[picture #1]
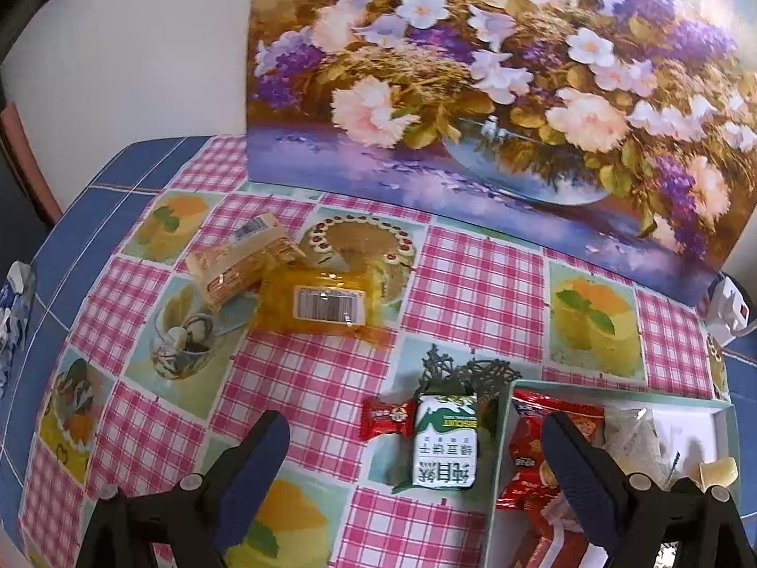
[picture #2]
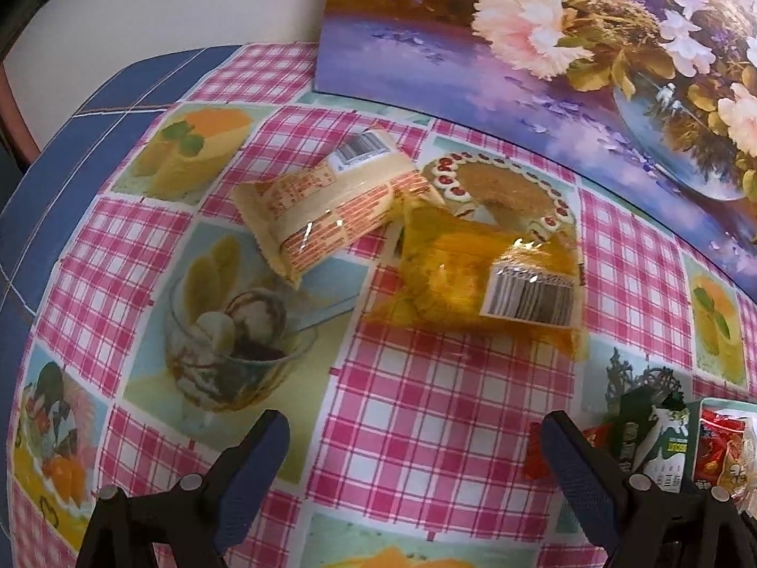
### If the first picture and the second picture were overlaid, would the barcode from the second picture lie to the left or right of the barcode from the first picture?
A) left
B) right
B

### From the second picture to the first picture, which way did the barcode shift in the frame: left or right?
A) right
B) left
B

